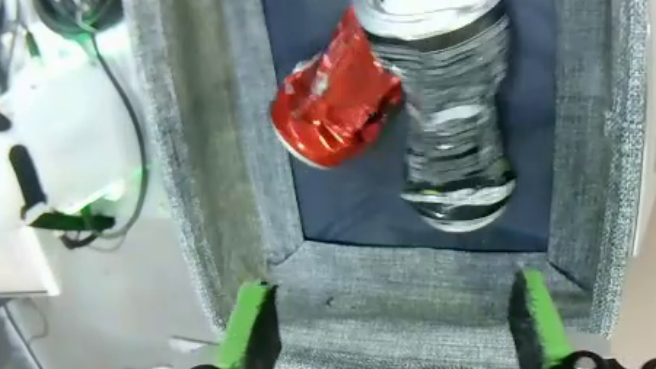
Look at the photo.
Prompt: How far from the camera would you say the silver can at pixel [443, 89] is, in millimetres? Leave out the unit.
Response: 241

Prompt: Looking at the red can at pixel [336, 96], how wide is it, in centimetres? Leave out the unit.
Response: 6.0

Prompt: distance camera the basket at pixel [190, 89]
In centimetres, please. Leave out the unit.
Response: 26.7

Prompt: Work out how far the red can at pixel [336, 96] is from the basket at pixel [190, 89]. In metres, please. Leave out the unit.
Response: 0.082

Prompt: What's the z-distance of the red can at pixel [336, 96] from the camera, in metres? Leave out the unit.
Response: 0.248

